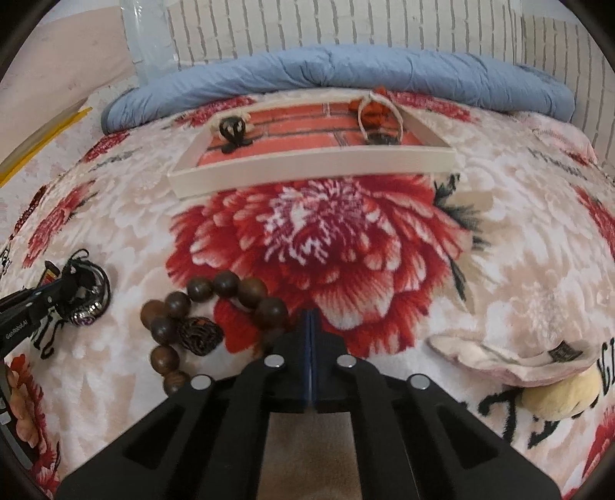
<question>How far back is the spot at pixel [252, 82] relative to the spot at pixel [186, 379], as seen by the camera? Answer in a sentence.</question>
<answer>Depth-wise, the spot at pixel [252, 82] exceeds the spot at pixel [186, 379] by 48.0 centimetres.</answer>
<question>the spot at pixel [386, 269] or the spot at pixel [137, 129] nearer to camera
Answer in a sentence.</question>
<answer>The nearer to the camera, of the spot at pixel [386, 269] and the spot at pixel [137, 129], is the spot at pixel [386, 269].</answer>
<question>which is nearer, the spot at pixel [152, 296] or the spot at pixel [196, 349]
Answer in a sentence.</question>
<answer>Measured from the camera, the closer of the spot at pixel [152, 296] and the spot at pixel [196, 349] is the spot at pixel [196, 349].</answer>
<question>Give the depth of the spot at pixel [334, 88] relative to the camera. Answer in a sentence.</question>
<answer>From the viewpoint of this photo, the spot at pixel [334, 88] is 58.2 centimetres away.</answer>
